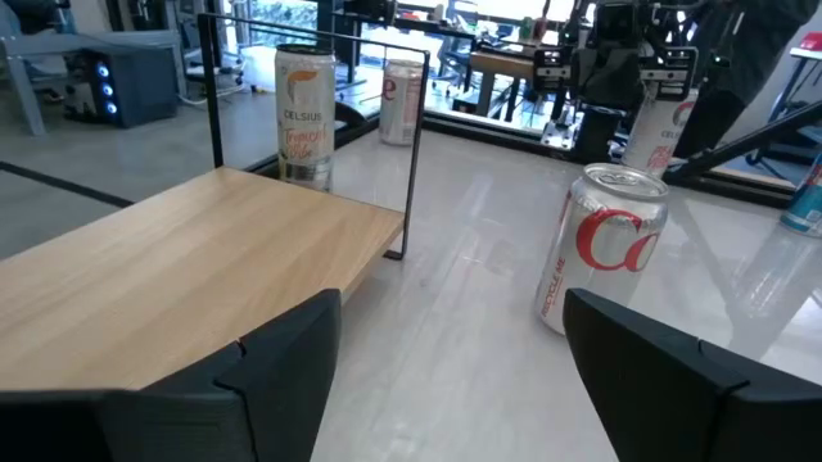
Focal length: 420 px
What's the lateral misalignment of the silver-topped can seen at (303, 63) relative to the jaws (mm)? Left 113mm
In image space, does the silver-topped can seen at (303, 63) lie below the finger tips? Nope
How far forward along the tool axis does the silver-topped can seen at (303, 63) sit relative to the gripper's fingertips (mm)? 310mm
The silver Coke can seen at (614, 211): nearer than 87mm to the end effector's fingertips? Nope
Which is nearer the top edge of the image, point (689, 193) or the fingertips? Point (689, 193)
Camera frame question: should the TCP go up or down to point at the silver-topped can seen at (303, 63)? Up
